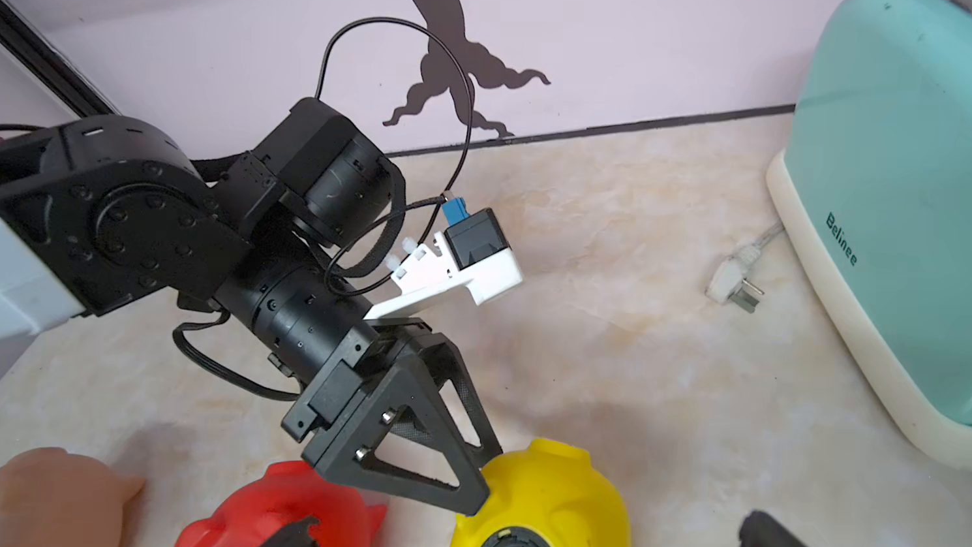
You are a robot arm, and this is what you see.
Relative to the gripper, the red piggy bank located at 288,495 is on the left.
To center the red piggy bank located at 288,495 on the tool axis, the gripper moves 15.0 centimeters left and 14.0 centimeters down.
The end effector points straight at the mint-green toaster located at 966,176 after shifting 21.6 centimeters right and 3.9 centimeters up.
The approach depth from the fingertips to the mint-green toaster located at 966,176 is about 15.7 centimeters.
